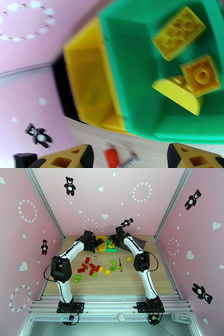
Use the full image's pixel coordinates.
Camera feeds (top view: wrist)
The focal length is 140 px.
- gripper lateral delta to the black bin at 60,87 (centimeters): 17.5 left
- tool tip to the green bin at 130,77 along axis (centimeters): 8.6
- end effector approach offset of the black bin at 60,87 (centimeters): 22.8
